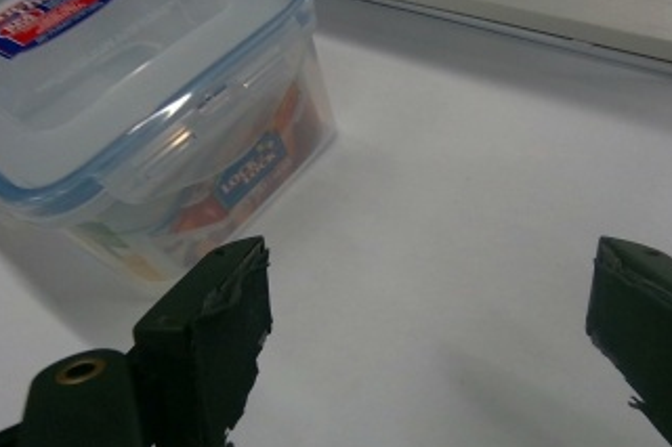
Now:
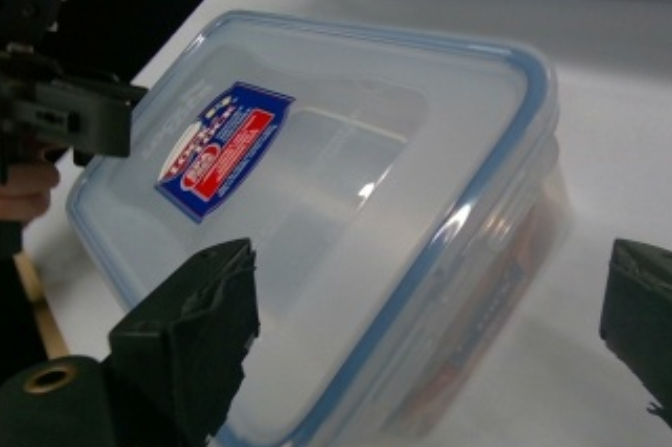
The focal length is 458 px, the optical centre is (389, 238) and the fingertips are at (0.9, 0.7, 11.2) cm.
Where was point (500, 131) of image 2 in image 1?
[268, 16]
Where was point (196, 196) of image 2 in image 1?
[11, 41]
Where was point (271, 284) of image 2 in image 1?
[60, 105]
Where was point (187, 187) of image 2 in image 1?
[3, 36]
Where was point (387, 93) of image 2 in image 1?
out of view
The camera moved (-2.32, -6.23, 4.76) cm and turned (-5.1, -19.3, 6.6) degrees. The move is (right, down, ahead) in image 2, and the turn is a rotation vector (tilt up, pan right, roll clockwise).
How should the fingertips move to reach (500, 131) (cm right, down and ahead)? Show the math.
Same point in image 1: (268, 16)
Lens distortion: small
Corrected for the turn = (268, 16) rotated by (5.1, 19.3, -6.6) degrees = (396, -20)
Shift in y = -20 - 131 = -151 px
Pixels from centre = -20 - 238 = -258 px
Depth = (focal length × move down - pixels from centre × move ahead) / shift = (458 × (-6.23) - (-258) × 4.76) / (-151) = (-2853.34 - (-1228.08)) / (-151) = -1625.26 / (-151) = 10.8 cm
Right of the camera = (x - centre x) × depth / focal length = (500 - 389) × 10.8 / 458 = 2.6 cm
Down from the camera = (y - centre y) × depth / focal length = (131 - 238) × 10.8 / 458 = -2.5 cm
Offset = (right, down, depth) - fingertips = (2.6, -2.5, 10.8) - (0.9, 0.7, 11.2) = (1.7, -3.2, -0.4) cm
If I closed now, would that point be between the fingertips? no
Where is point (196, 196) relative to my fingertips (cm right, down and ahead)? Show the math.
Same point in image 1: (11, 41)
Lens distortion: small
Corrected for the turn = (11, 41) rotated by (5.1, 19.3, -6.6) degrees = (194, 64)
Shift in y = 64 - 196 = -132 px
Pixels from centre = 64 - 238 = -174 px
Depth = (focal length × move down - pixels from centre × move ahead) / shift = (458 × (-6.23) - (-174) × 4.76) / (-132) = (-2853.34 - (-828.24)) / (-132) = -2025.1 / (-132) = 15.3 cm
Right of the camera = (x - centre x) × depth / focal length = (196 - 389) × 15.3 / 458 = -6.4 cm
Down from the camera = (y - centre y) × depth / focal length = (196 - 238) × 15.3 / 458 = -1.4 cm
Offset = (right, down, depth) - fingertips = (-6.4, -1.4, 15.3) - (0.9, 0.7, 11.2) = (-7.3, -2.1, 4.1) cm
If I closed now, would that point be between the fingertips? no
